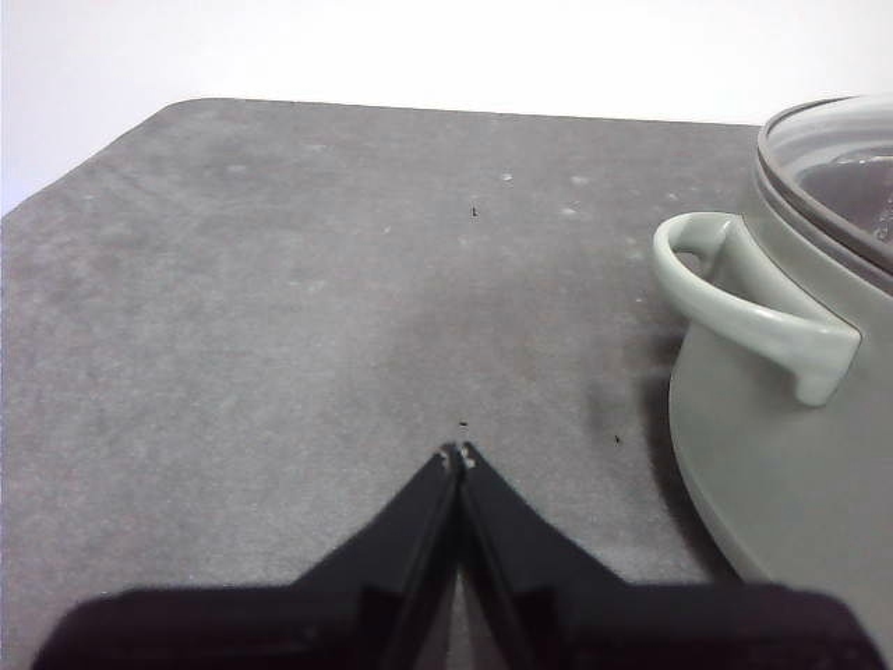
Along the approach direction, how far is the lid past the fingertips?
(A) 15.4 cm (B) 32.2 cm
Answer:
(A) 15.4 cm
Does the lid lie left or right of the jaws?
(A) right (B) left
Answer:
(A) right
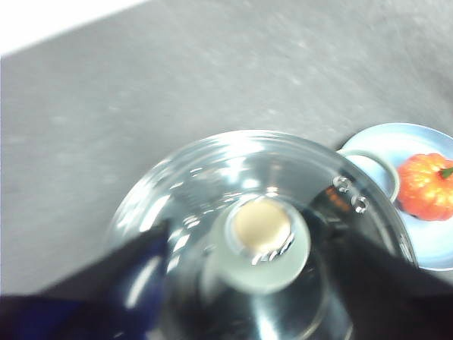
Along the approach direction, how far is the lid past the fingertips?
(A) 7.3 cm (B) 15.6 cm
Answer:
(A) 7.3 cm
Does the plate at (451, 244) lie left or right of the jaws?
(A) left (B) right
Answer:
(B) right
